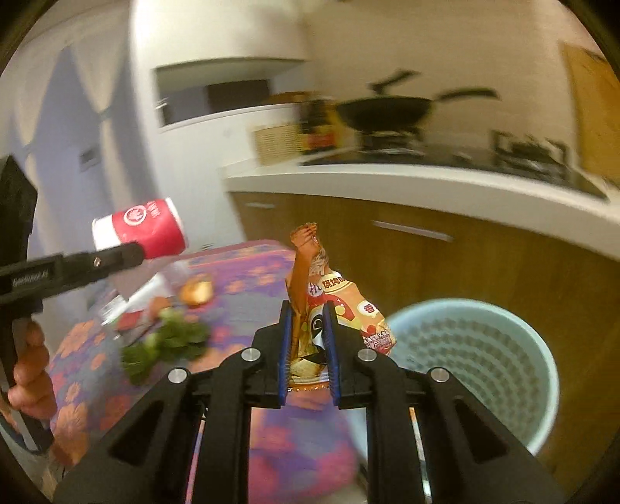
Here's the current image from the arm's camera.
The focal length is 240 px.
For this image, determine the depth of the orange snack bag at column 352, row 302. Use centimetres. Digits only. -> 11.9
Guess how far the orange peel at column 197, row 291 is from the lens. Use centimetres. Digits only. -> 32.2
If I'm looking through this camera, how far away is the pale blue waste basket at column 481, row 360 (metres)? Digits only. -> 0.288
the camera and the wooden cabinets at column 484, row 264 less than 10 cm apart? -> nope
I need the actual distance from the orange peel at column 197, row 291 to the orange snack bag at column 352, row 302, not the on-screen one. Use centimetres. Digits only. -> 27.7
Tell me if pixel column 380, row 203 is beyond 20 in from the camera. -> nope
